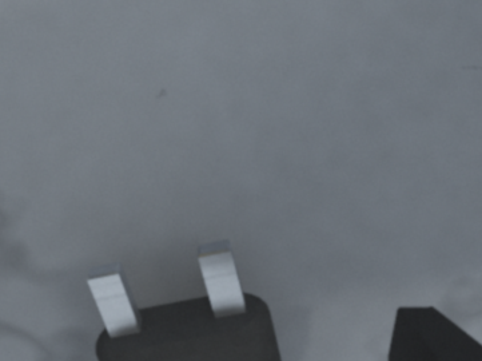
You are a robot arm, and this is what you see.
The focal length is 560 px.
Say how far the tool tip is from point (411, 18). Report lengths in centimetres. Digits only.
7.6
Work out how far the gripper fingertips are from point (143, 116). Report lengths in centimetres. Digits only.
4.5
